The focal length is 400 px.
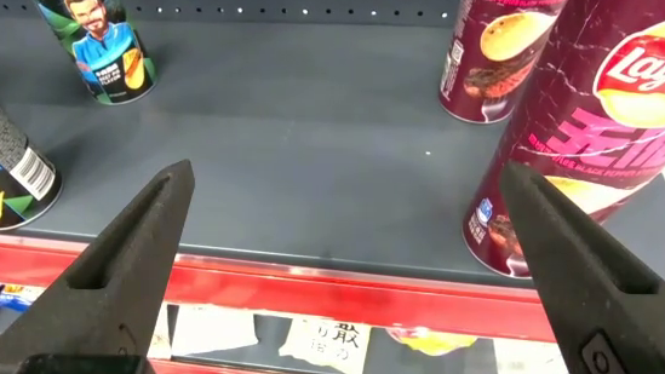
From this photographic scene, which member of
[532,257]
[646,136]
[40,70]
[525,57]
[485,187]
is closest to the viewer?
[532,257]

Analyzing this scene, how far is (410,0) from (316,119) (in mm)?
184

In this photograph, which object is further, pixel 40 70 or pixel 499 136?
pixel 40 70

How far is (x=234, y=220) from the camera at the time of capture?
29.0 cm

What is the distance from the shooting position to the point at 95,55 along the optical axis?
33.1cm

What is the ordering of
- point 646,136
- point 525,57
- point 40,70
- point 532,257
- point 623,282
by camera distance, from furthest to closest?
point 40,70, point 525,57, point 646,136, point 532,257, point 623,282

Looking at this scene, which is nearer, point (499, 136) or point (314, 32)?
point (499, 136)

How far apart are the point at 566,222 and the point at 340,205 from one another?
0.674 ft

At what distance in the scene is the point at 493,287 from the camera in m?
0.262

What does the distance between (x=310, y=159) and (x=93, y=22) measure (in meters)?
0.208

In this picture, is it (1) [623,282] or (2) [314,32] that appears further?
(2) [314,32]

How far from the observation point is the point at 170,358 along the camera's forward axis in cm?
63.1

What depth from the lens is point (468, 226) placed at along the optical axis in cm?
27.0

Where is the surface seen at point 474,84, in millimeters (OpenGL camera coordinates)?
(113, 82, -324)

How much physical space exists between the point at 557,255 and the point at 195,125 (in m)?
0.321

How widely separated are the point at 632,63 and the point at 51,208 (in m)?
0.362

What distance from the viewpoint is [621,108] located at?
15.1 centimetres

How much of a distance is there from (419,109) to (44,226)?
320mm

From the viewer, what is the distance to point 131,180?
1.029 feet

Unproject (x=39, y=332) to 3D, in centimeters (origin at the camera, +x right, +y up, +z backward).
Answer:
(-4.9, -2.5, -6.4)

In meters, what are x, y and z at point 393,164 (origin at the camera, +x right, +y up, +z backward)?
(0.048, 0.018, -0.323)

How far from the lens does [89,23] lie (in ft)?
1.022

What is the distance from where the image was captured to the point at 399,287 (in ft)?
0.866
